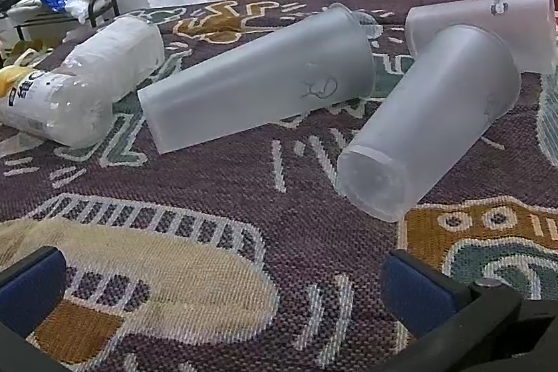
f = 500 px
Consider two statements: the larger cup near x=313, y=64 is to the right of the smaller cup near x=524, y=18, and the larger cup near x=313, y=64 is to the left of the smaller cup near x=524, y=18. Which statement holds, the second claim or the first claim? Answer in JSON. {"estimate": "the second claim"}
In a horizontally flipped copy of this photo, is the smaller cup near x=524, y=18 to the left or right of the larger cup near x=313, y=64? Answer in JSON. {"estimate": "left"}
